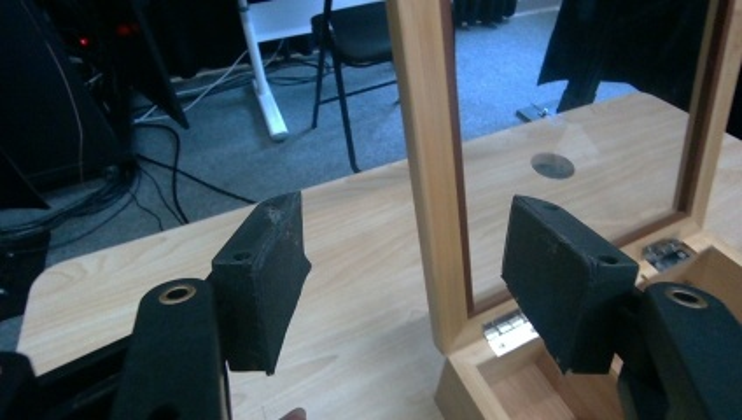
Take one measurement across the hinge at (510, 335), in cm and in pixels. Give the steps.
Real size ~ 1.9 cm
Endpoints: (502, 318), (517, 347)
Apparent size = sqrt((517 - 502)**2 + (347 - 318)**2) = 33 px
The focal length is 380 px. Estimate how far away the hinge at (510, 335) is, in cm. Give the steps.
Depth = focal length * real size / apparent size = 380 * 1.9 / 33 = 21.9 cm
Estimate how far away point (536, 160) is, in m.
0.21
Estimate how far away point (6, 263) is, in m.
1.07
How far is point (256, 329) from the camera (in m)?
0.07
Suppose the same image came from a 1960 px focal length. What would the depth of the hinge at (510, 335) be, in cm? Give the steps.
Depth = focal length * real size / apparent size = 1960 * 1.9 / 33 = 112.8 cm
